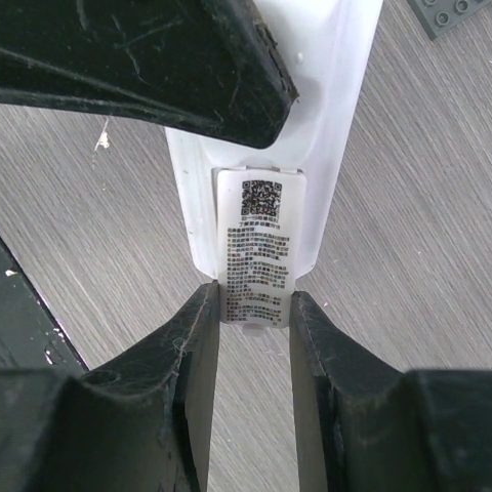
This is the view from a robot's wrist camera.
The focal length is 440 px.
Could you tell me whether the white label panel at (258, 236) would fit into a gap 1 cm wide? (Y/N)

N

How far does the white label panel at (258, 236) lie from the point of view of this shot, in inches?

5.0

